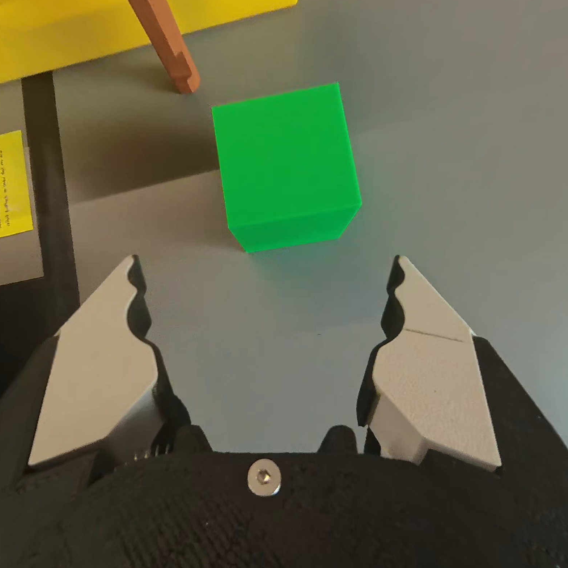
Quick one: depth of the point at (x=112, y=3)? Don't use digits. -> One hundred sixty-seven millimetres.
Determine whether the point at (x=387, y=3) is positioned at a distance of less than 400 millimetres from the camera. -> Yes.
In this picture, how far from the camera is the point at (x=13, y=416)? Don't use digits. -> Sixty-one millimetres.
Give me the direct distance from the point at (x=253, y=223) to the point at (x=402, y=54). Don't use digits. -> One hundred seventy-five millimetres.
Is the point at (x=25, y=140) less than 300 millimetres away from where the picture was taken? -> Yes.
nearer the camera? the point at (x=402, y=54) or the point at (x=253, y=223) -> The point at (x=253, y=223).
